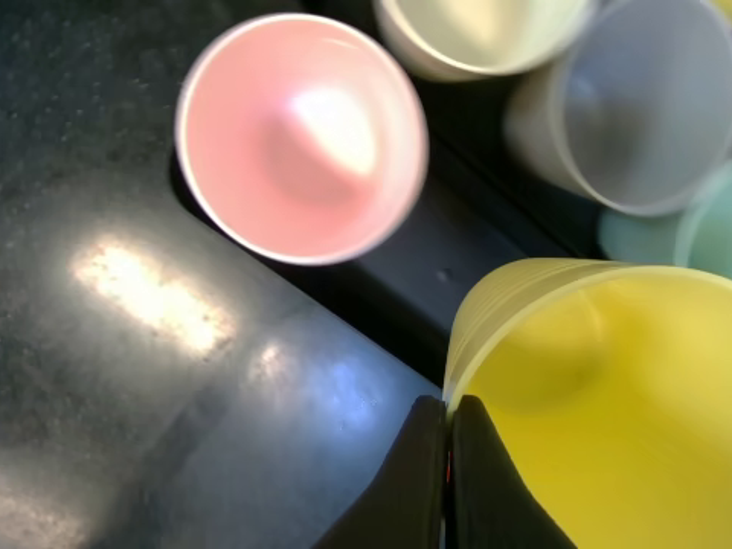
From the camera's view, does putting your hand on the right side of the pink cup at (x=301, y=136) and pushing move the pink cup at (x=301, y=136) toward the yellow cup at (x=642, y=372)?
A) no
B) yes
A
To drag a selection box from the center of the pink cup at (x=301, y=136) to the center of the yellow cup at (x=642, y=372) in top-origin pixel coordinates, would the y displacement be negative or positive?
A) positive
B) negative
A
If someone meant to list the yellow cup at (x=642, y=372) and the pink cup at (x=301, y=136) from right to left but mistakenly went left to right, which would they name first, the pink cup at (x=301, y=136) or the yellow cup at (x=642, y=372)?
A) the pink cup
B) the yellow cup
A
